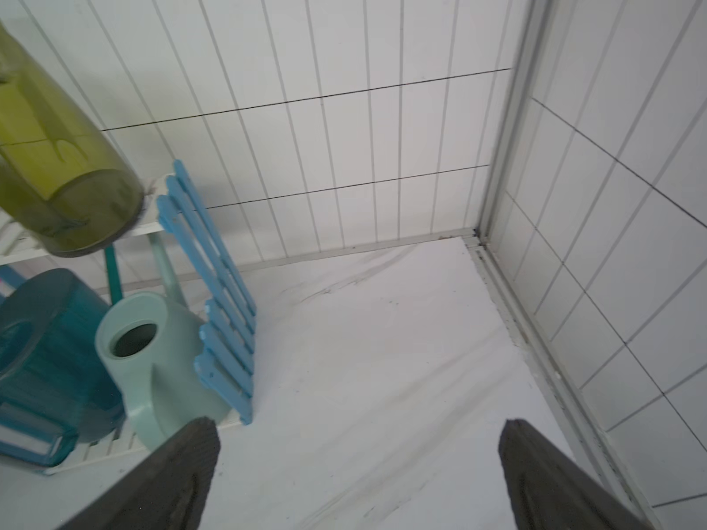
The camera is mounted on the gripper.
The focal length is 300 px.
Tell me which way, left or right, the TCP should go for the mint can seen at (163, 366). left
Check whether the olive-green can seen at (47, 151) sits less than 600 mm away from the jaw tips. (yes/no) yes
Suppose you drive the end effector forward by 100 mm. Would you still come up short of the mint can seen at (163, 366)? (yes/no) yes
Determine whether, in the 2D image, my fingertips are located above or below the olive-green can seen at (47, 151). below
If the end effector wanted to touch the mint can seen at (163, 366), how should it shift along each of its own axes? 227 mm to the left, 159 mm down, 189 mm forward
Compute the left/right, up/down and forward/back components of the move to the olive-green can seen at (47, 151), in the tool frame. 272 mm to the left, 56 mm up, 203 mm forward
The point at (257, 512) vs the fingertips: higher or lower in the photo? lower
